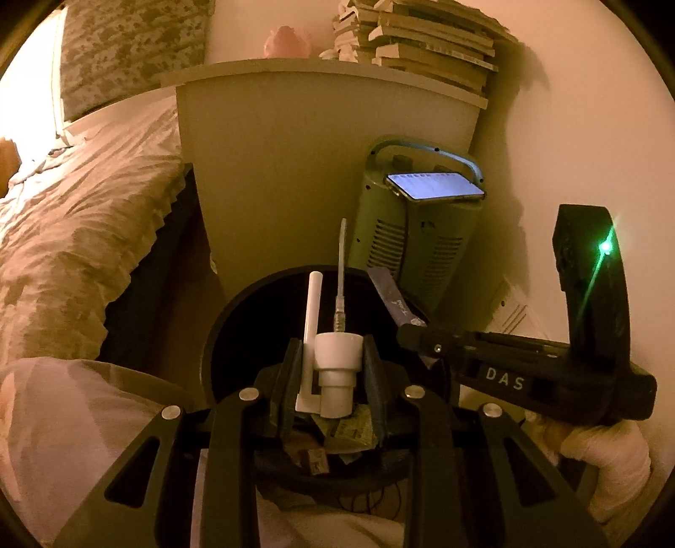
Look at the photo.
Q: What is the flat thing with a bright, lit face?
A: It is a smartphone with its screen on.
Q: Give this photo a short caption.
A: Gripper holding a white item over a bin
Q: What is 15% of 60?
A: 15% of 60 is 9.
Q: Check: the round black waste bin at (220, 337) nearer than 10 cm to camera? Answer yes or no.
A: No.
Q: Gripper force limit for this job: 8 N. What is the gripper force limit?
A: 8 N
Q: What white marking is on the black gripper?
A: The letters DAS
